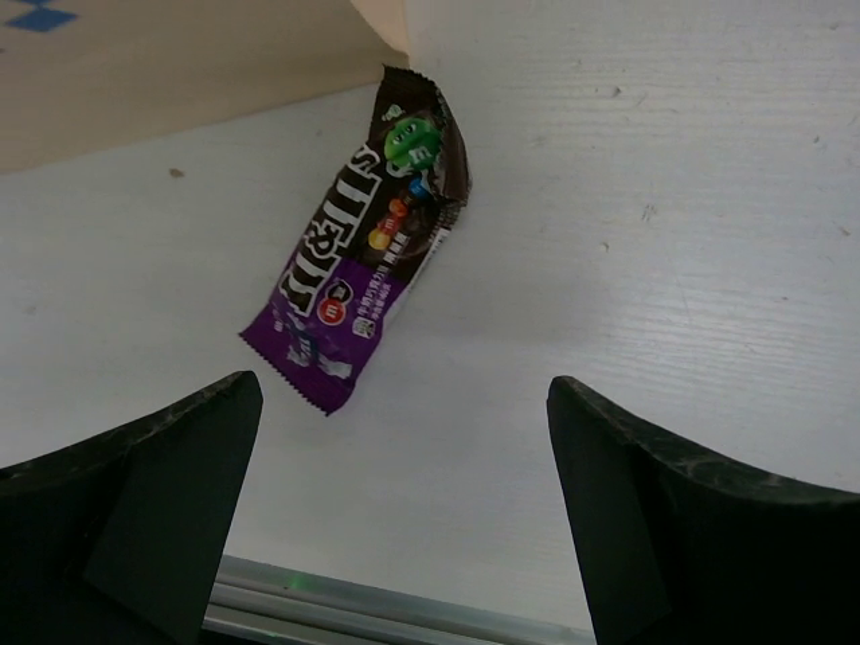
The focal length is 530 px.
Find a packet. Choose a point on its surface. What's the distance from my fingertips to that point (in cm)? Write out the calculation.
Where the fingertips would meet: at (400, 387), depth ~ 14.9 cm
Packet: at (386, 214), depth ~ 20.5 cm
Ahead = object depth - fingertip depth = 20.5 - 14.9 = 5.6 cm
Right of the fingertips ~ -0.8 cm
Down from the fingertips ~ -6.1 cm
Distance = sqrt(ahead**2 + right**2 + down**2) = sqrt(5.6**2 + (-0.8)**2 + (-6.1)**2) = 8.3 cm
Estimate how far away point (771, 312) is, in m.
0.197
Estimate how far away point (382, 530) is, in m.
0.268
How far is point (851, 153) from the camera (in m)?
0.177
